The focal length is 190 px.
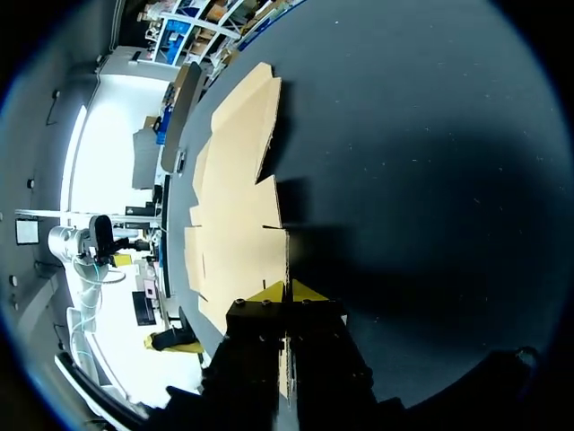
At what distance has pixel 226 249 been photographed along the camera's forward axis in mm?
209

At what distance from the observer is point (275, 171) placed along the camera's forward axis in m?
0.166

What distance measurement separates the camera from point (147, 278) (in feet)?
7.889

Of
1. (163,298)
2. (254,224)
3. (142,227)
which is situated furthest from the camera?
(163,298)

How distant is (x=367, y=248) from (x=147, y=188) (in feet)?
10.474

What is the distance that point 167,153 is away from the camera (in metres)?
1.417

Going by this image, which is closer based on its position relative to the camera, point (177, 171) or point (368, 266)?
point (368, 266)

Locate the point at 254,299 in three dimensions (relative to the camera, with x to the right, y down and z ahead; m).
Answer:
(-0.017, 0.041, 0.086)

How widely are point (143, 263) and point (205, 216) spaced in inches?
129.33

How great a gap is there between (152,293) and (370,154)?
3517 millimetres

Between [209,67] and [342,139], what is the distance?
359.0cm

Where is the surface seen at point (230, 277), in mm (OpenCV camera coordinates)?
(-68, 71, 204)

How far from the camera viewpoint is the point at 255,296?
89 millimetres

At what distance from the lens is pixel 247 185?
177 millimetres

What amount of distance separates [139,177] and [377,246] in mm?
3260

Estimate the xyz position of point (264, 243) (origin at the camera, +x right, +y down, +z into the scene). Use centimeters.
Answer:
(-2.0, 2.3, 15.2)

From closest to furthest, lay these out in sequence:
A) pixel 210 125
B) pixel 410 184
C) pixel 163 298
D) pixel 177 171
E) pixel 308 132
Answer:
1. pixel 410 184
2. pixel 308 132
3. pixel 210 125
4. pixel 177 171
5. pixel 163 298

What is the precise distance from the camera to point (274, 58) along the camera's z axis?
0.184 meters

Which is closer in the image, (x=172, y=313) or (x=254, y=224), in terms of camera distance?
(x=254, y=224)

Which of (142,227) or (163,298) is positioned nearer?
(142,227)

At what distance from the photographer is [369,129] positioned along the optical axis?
101 mm

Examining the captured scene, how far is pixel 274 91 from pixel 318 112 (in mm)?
62

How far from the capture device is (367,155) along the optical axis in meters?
0.103
